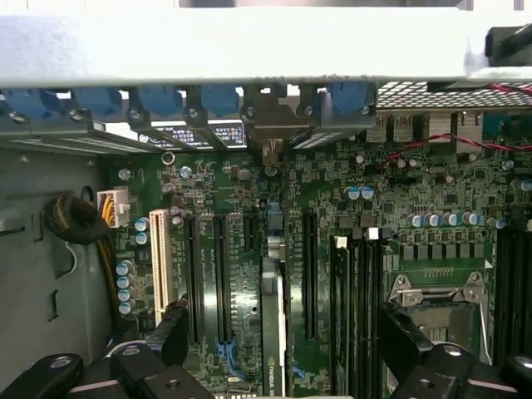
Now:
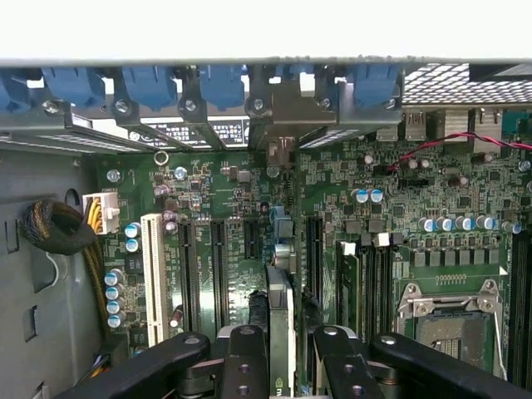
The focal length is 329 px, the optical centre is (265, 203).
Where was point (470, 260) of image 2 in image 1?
[456, 254]
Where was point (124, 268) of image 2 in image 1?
[134, 259]
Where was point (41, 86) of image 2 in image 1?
[69, 97]
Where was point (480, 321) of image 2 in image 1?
[466, 311]
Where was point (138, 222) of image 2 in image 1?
[147, 217]
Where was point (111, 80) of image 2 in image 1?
[127, 92]
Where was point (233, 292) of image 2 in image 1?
[234, 282]
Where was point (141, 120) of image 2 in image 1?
[151, 124]
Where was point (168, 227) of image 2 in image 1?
[174, 221]
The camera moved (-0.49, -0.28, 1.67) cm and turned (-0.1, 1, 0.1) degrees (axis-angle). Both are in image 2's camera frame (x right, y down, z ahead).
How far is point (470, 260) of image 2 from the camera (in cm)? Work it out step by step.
Same point in image 1: (456, 254)
Lens distortion: small
Without the rotation = (456, 254) rotated by (0.1, -1, -0.1) degrees = (448, 253)
Disparity in x = 448 - 470 = -22 px
Pixels from centre = 448 - 265 = 183 px
Depth = (focal length · move right - pixels from centre · move ahead) / disparity = (329 · (-0.49) - 183 · 1.67) / (-22) = (-161.21 - 305.61) / (-22) = -466.82 / (-22) = 21.2 cm
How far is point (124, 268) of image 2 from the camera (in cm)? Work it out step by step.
Same point in image 1: (134, 259)
Lens distortion: small
Without the rotation = (134, 259) rotated by (0.1, -1, -0.1) degrees = (127, 259)
Disparity in y = 259 - 268 = -9 px, too small to triangulate
Estimated depth ≈ 20.8 cm
